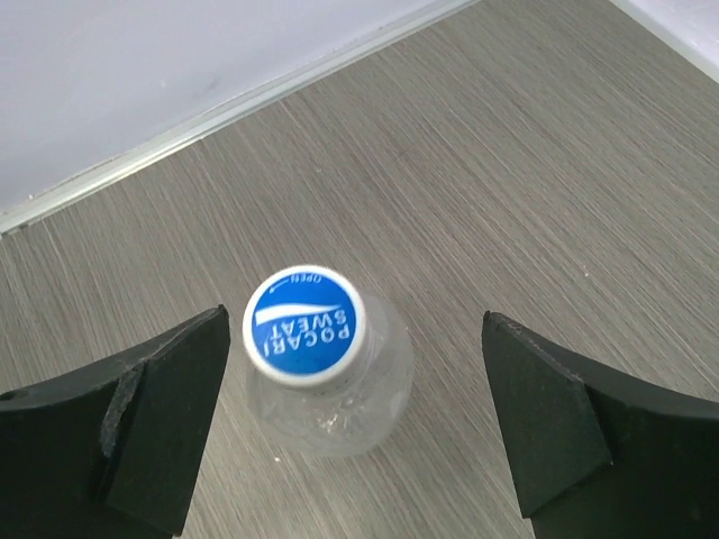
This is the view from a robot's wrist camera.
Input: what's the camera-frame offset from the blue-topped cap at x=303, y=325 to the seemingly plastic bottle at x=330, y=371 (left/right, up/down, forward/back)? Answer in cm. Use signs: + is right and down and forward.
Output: 1, 1, 0
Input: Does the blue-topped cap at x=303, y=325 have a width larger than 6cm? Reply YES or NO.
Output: NO
